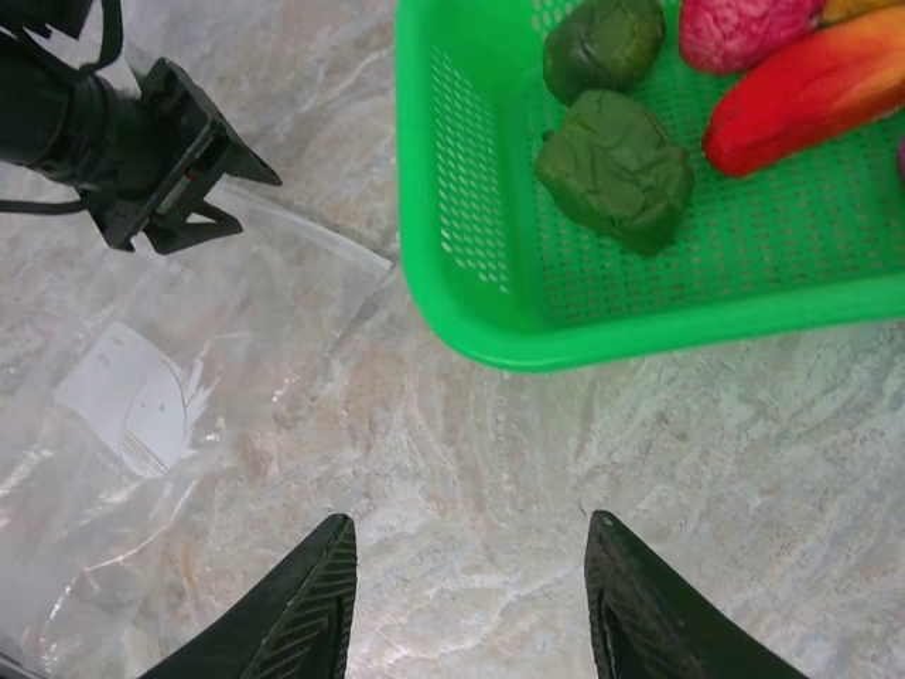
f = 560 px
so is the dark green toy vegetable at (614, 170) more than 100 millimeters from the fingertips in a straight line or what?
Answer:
yes
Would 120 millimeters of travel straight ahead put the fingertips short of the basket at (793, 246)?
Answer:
yes
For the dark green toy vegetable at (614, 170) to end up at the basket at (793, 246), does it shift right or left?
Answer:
right
